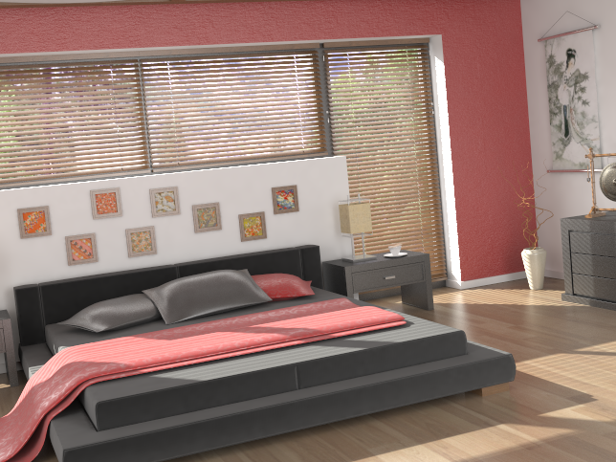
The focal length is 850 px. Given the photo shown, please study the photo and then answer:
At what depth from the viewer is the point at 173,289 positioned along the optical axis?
5308 mm

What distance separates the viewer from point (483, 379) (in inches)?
163

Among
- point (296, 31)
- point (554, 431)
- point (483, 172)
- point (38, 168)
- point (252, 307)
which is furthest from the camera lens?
point (483, 172)

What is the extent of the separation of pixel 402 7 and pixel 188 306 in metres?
3.09

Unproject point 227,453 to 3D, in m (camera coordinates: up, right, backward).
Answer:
(-0.97, -0.35, -3.71)

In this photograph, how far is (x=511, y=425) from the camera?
3.75m

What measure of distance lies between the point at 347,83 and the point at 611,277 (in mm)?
2534

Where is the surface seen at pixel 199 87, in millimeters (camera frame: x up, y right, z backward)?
(1070, -810, -6297)

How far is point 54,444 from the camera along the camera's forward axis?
144 inches

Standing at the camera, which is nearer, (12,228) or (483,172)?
(12,228)

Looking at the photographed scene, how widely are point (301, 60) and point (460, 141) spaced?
1485 mm

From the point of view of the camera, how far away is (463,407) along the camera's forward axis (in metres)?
4.04

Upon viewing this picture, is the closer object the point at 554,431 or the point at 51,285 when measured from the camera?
the point at 554,431

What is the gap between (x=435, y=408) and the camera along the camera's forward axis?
160 inches

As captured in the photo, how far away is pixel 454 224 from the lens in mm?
7063

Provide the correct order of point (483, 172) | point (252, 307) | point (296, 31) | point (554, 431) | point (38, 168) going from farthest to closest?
point (483, 172) > point (296, 31) > point (38, 168) > point (252, 307) > point (554, 431)

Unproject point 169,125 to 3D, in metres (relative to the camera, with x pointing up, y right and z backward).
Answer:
(0.78, -1.02, -6.24)

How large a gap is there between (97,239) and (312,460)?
2.84 metres

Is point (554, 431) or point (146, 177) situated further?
point (146, 177)

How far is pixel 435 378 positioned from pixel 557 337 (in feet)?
4.87

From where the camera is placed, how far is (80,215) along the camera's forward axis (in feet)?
18.9

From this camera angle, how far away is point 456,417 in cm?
391

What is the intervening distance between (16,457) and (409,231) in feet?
13.1
